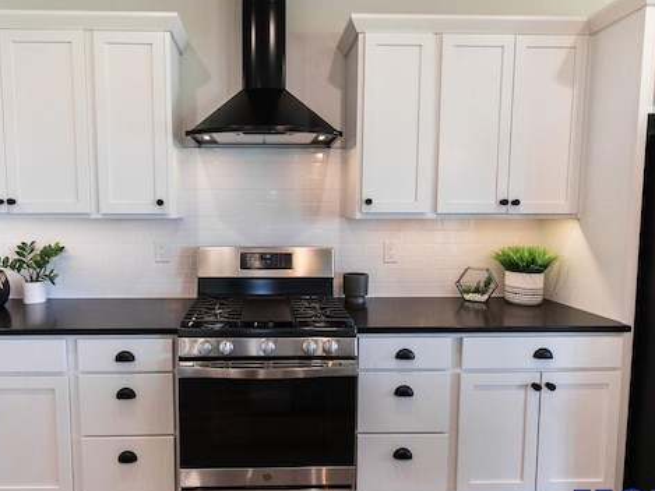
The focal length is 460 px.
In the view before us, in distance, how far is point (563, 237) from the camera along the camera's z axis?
258 cm

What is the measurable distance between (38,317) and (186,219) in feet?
2.87

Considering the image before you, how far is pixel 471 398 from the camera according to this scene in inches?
82.7

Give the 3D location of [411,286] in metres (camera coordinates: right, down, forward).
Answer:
(0.48, 0.24, 2.69)

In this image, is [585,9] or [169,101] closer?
[169,101]

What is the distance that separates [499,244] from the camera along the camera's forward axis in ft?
8.89

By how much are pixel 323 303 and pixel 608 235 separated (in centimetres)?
138

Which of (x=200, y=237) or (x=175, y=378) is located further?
(x=200, y=237)

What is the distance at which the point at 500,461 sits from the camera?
7.03 ft

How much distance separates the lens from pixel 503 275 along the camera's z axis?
2.74 meters

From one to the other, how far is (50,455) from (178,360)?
73 centimetres

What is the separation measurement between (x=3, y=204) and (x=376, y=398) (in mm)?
2006

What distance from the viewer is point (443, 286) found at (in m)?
2.71

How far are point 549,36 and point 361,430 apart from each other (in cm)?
208

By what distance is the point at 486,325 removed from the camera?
82.2 inches

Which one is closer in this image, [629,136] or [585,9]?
[629,136]

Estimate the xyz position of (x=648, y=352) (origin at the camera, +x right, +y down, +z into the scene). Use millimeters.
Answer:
(1393, 464, 2078)

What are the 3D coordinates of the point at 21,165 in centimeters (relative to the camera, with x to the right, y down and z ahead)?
(-149, -39, 213)

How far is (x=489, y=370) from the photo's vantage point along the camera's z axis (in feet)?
6.89

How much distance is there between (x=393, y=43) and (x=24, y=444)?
251cm

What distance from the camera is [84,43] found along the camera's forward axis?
2.09m
